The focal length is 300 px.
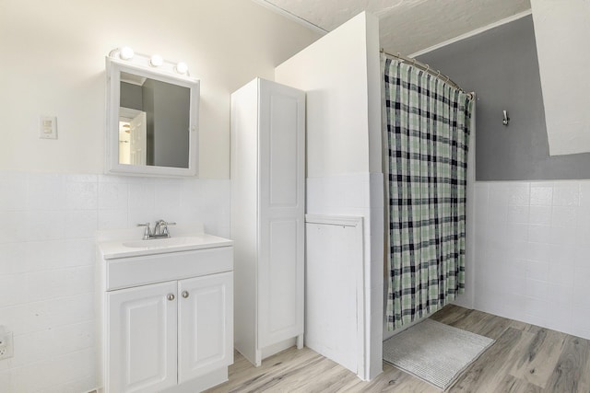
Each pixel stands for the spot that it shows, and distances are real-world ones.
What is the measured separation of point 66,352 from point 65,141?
3.66 feet

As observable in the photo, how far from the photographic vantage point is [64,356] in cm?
159

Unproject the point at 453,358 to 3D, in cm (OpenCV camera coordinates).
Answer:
(103, 106, 198)

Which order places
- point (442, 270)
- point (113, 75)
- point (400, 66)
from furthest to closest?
point (442, 270)
point (400, 66)
point (113, 75)

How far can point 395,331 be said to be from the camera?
2311mm

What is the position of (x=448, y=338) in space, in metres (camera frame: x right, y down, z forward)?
(1.14, 1.05, 2.25)

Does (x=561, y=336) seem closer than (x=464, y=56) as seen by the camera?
Yes

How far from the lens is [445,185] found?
236 centimetres

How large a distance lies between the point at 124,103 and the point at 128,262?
91cm

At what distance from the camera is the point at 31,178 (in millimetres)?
1507

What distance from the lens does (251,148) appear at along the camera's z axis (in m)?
1.97

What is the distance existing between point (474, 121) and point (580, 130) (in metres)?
0.79

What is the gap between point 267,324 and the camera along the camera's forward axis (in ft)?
6.38

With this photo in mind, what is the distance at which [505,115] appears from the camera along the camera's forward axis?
2.59 m

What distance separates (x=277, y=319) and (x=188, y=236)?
793 millimetres

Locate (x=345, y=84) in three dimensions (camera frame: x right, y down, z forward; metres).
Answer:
(0.31, -0.70, 1.89)

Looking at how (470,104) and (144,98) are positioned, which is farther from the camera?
(470,104)

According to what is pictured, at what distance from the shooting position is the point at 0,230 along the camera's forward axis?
4.75ft

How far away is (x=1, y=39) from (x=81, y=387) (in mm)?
1813

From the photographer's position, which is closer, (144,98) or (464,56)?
(144,98)

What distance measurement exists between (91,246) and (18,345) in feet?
1.78

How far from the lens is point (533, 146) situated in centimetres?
247

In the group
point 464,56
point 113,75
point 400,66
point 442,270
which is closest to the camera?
point 113,75
